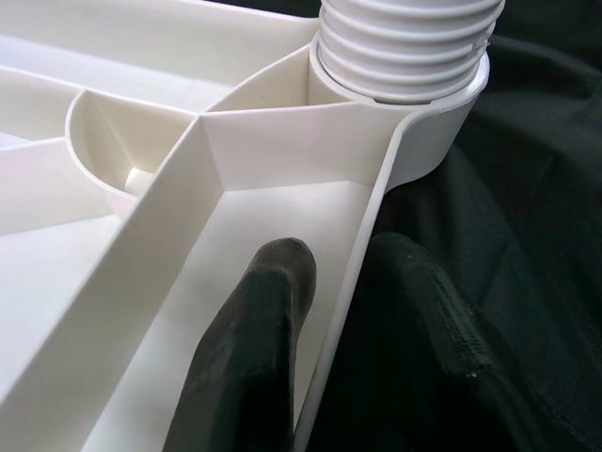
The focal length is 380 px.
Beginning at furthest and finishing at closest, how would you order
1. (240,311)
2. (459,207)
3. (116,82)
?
1. (116,82)
2. (459,207)
3. (240,311)

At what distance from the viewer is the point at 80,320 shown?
95 millimetres

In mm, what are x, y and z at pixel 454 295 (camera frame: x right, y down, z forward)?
(26, 12, 66)

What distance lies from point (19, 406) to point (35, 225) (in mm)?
86

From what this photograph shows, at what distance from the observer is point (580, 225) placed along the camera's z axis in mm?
122

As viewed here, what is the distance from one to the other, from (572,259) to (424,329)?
0.271 feet

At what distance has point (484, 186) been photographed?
0.131 m

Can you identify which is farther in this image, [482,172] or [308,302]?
[482,172]

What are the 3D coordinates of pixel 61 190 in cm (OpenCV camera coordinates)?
(-8.6, -1.2, 13.1)

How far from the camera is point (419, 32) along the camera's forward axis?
3.54 inches

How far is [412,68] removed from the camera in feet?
0.323

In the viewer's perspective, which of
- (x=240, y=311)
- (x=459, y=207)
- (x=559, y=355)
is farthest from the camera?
(x=459, y=207)

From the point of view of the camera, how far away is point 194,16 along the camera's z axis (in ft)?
0.497

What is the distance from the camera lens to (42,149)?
0.125 m

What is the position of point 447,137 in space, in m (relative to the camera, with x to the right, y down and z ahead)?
(0.044, -0.028, 0.119)

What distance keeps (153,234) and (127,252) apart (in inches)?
0.47

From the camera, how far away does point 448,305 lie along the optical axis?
2.49 inches

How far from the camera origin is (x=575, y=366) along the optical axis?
9.7cm

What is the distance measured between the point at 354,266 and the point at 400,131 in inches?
1.68

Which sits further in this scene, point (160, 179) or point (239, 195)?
point (239, 195)

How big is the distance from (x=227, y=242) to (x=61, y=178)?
0.061 metres

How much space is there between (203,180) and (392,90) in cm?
7.1

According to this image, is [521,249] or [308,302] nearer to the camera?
[308,302]
